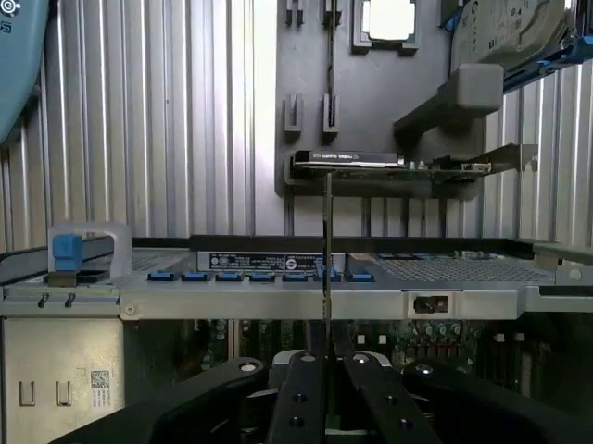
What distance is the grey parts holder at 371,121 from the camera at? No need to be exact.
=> Roughly 36 centimeters.
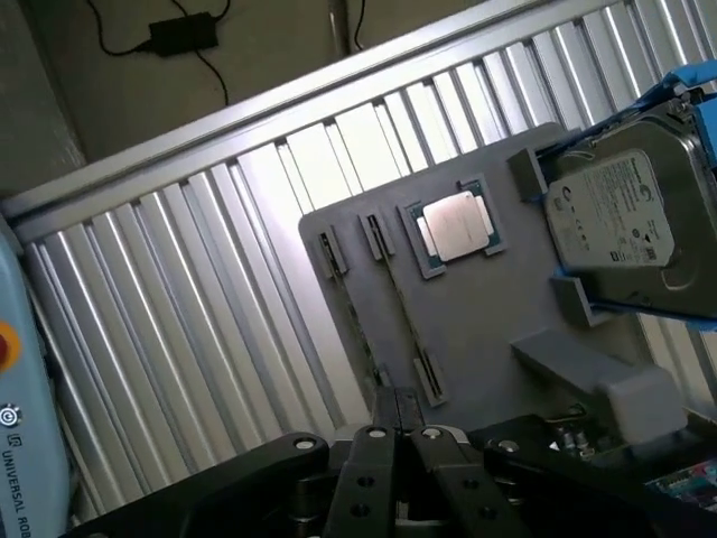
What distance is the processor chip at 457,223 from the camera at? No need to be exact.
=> Roughly 31 centimeters.
